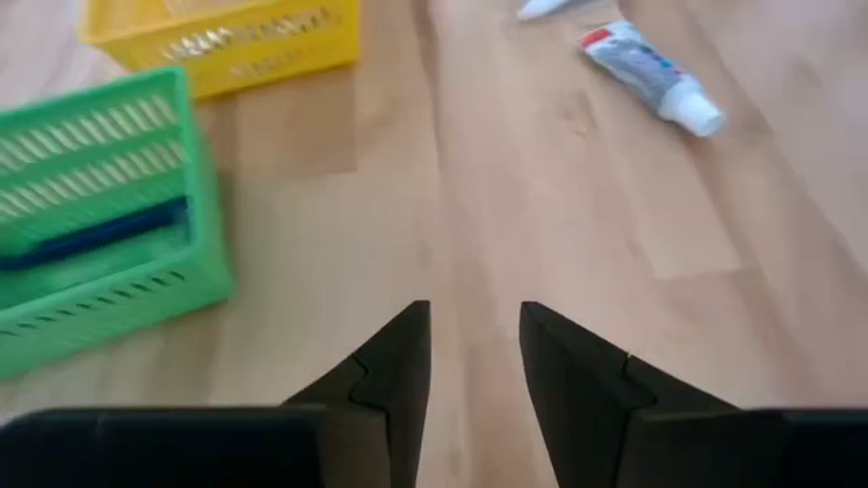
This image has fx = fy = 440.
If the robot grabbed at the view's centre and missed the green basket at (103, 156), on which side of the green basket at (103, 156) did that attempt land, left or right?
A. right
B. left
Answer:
A.
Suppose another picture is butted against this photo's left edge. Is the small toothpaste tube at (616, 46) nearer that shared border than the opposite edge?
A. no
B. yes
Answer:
A.
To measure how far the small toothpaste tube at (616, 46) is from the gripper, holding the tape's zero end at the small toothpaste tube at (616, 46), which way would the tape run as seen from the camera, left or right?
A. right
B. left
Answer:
B.
